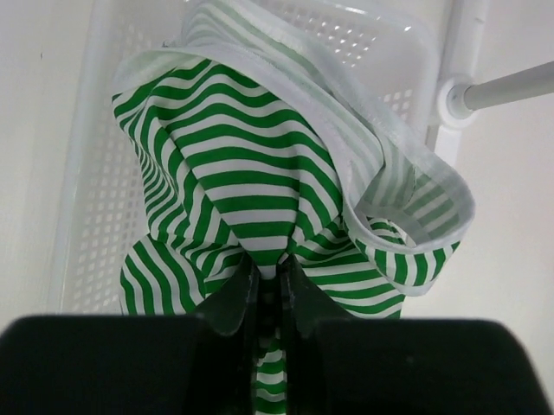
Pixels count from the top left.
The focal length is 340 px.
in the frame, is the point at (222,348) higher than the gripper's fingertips No.
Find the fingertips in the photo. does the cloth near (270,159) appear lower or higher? In the photo, the cloth near (270,159) appears higher than the fingertips.
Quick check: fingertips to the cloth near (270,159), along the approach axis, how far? Ignoring sideways offset, the cloth near (270,159) is ahead of the fingertips along the gripper's axis by 2.6 centimeters.
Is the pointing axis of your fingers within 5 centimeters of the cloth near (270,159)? Yes.
